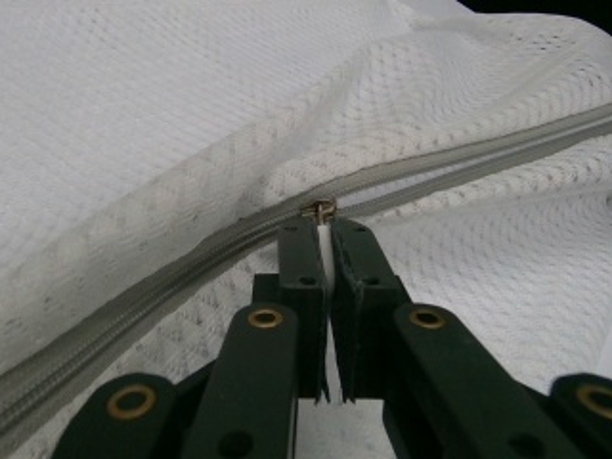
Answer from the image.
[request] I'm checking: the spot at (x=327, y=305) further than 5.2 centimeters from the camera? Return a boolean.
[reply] True
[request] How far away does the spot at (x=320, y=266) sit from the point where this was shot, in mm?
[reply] The spot at (x=320, y=266) sits about 84 millimeters away.
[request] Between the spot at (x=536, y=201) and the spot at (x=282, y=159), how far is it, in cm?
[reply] Straight line: 11.3 centimeters.
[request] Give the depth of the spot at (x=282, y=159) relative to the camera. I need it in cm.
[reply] 12.5 centimeters.
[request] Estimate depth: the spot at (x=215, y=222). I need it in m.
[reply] 0.111 meters from the camera.
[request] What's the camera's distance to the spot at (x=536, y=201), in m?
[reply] 0.175 meters, roughly.
